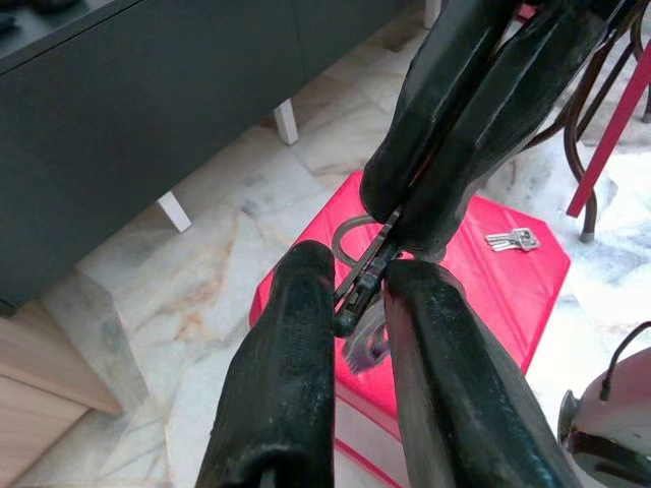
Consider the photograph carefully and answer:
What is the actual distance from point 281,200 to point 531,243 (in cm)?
73.9

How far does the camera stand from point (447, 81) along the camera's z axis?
9.1 centimetres

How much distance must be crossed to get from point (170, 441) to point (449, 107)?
0.85 metres

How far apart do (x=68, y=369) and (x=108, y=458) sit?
0.602 feet

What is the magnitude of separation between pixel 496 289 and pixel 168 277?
79.4 centimetres

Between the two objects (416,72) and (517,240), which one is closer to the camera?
(416,72)

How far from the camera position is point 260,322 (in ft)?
0.23

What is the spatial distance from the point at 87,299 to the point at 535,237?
3.136 feet

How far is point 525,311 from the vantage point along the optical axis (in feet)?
1.21

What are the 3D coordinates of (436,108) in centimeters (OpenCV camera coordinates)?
(2.4, -3.0, 9.2)

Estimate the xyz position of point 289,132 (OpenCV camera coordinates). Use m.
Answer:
(-0.109, -0.310, 1.144)

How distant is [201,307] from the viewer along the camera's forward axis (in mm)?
914

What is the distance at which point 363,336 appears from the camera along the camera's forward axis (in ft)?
0.38

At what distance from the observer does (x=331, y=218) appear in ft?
1.53

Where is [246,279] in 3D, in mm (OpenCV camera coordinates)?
(-187, 79, 941)

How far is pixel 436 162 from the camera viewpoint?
3.73 inches

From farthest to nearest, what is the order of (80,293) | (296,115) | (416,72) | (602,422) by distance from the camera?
1. (296,115)
2. (80,293)
3. (602,422)
4. (416,72)

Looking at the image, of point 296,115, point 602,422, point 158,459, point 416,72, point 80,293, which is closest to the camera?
point 416,72

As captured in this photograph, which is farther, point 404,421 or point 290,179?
point 290,179

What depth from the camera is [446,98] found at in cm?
9.1

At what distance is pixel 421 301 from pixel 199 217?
105.2 centimetres

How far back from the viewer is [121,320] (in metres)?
0.92

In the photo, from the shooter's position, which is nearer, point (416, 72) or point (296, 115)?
point (416, 72)
